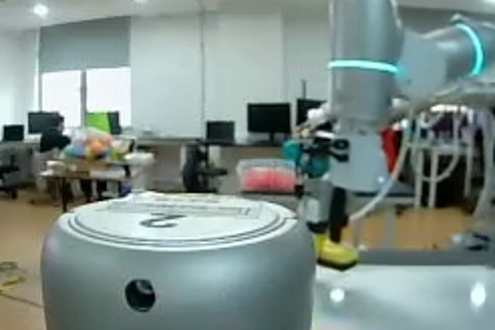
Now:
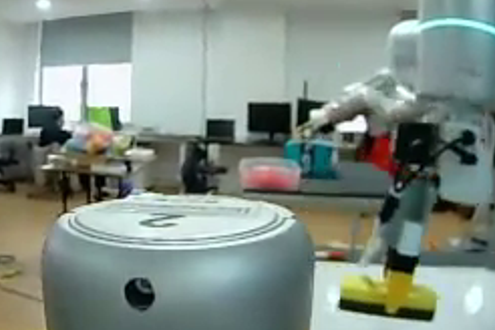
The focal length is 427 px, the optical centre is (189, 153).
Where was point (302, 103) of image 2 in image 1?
[301, 103]
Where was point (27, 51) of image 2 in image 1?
[25, 57]
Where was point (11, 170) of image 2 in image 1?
[12, 176]
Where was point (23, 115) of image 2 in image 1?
[23, 122]
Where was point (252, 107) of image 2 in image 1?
[251, 108]
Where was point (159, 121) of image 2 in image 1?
[159, 124]
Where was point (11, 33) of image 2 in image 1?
[8, 40]
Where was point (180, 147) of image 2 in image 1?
[180, 150]
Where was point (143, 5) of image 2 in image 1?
[140, 8]
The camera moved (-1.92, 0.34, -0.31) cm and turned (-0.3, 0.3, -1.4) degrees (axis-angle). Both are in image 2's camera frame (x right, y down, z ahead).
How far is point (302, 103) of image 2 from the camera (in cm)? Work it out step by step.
Match in image 1: (301, 103)
Lens distortion: small
With the camera's turn undone = (301, 103) rotated by (0.3, -0.3, 1.4) degrees = (300, 104)
Shift in x = 300 − 302 = -2 px, too small to triangulate
Estimated depth ≈ 442.6 cm
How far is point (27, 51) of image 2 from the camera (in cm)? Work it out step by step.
Match in image 1: (25, 57)
Lens distortion: too large to triangulate
Estimated depth ≈ 573.8 cm
